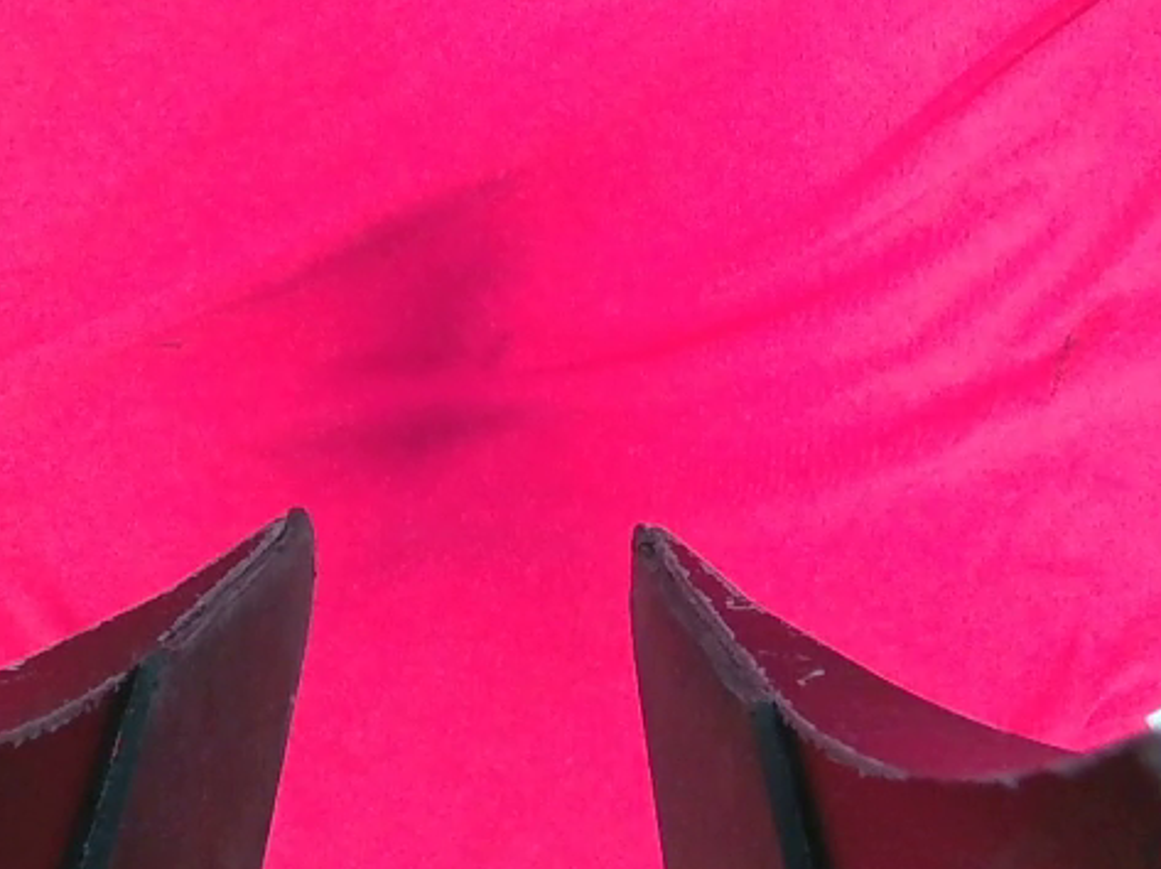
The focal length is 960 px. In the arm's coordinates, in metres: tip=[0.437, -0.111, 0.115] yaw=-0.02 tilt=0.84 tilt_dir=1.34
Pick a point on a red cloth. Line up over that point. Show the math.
Red cloth: at (801, 204)
Where the gripper would land: (402, 477)
Error right in the picture ~ 0.108 m
Error up in the picture ~ 0.072 m
Picture right, in the arm's axes = (cos(yaw), sin(yaw)) = (cos(-0.02), sin(-0.02)) = (1.000, -0.020)
Picture up, in the arm's axes = (-sin(yaw), cos(yaw)) = (0.020, 1.000)
Move = error right * picture right + error up * picture up = 0.108 * (1.000, -0.020) + 0.072 * (0.020, 1.000) = (0.109, 0.070) m
New position = tip + move = (0.437, -0.111) + (0.109, 0.070) = (0.546, -0.041) m
Length of the move = sqrt(0.109**2 + 0.070**2) = 0.130 m
Lined up to begin with (within 0.02 m)? 0.130 >= 0.02, so no
